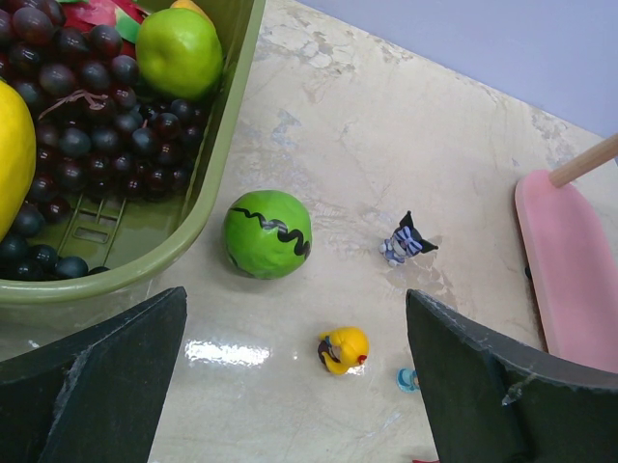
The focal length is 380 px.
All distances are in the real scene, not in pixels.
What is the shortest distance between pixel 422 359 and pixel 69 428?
0.099m

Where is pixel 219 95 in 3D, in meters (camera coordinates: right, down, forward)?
(-0.083, -0.121, 0.326)

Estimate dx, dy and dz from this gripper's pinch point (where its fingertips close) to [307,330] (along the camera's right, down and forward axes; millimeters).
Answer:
(1, 69, 219)

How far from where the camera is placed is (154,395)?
118mm

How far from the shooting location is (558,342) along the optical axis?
461 millimetres

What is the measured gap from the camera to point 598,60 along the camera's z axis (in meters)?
0.669

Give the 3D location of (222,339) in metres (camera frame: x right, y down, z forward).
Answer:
(-0.082, 0.092, 0.332)

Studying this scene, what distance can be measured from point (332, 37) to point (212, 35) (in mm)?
329

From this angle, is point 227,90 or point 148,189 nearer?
point 227,90

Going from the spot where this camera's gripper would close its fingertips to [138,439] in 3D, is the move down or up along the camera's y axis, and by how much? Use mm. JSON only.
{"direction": "down", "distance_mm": 34}

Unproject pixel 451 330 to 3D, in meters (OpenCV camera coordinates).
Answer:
(0.036, 0.025, 0.099)

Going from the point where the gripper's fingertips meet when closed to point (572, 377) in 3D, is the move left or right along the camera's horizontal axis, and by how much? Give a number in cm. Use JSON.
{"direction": "right", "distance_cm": 5.3}

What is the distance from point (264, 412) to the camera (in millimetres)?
321

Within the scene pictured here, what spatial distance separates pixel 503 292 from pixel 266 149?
0.361 m

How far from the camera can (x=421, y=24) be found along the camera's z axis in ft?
2.027

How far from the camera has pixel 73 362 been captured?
78mm

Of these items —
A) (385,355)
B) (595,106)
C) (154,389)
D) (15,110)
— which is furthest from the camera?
(595,106)

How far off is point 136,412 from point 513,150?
0.710 metres

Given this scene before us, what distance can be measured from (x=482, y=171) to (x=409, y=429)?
40.9 centimetres

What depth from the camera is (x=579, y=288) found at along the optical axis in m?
0.524

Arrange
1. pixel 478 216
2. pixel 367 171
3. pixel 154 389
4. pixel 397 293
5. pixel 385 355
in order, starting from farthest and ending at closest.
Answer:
pixel 478 216 → pixel 367 171 → pixel 397 293 → pixel 385 355 → pixel 154 389

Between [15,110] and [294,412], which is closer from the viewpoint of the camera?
[15,110]

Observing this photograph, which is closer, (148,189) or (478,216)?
(148,189)

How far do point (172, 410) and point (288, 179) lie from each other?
0.848ft

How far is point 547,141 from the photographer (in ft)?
2.376

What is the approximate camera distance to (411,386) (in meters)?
0.377

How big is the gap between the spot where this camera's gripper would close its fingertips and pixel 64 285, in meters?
0.095
